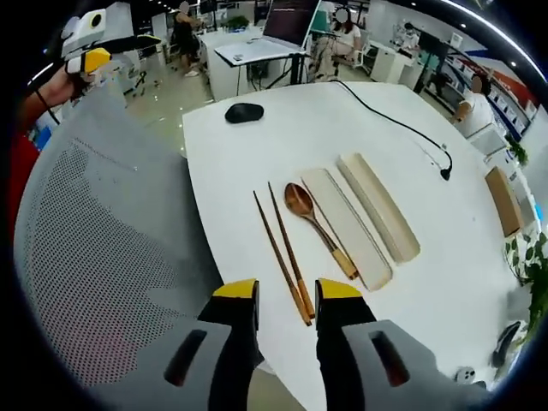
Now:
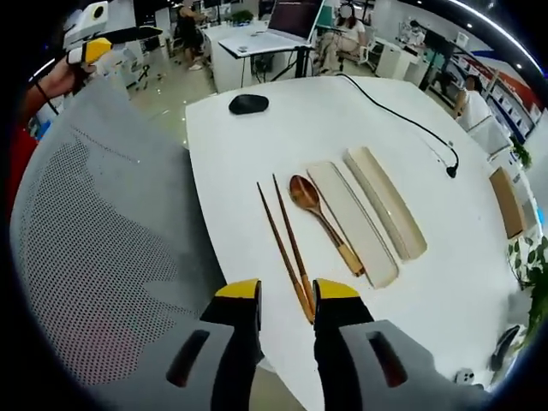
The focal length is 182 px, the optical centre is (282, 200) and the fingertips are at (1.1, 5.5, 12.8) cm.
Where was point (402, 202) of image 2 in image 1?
[395, 206]
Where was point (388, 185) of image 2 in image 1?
[380, 189]
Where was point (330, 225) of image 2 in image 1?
[324, 231]
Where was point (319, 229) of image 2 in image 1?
[314, 235]
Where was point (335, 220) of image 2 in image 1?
[328, 225]
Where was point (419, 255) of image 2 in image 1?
[412, 257]
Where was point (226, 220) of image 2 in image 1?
[223, 227]
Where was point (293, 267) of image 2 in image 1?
[289, 271]
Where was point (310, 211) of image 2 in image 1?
[304, 217]
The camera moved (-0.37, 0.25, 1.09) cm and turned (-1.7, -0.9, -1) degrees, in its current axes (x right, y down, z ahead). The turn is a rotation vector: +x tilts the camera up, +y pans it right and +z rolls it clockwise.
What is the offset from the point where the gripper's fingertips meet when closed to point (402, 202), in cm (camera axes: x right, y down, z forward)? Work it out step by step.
In image 1: (395, 206)
Lens distortion: too large to triangulate
Estimated depth ≈ 27.2 cm
Right of the camera ≈ 21.3 cm
Down from the camera ≈ 0.4 cm
From the fingertips = (right, down, depth) - fingertips = (21.3, 0.4, 27.2) - (1.1, 5.5, 12.8) = (20.2, -5.1, 14.4) cm
Between the fingers? no
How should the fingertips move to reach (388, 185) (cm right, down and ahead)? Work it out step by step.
In image 1: (380, 189)
Lens distortion: too large to triangulate
Estimated depth ≈ 29.5 cm
Right of the camera ≈ 19.5 cm
Down from the camera ≈ -2.8 cm
From the fingertips = (right, down, depth) - fingertips = (19.5, -2.8, 29.5) - (1.1, 5.5, 12.8) = (18.4, -8.3, 16.7) cm
Between the fingers? no
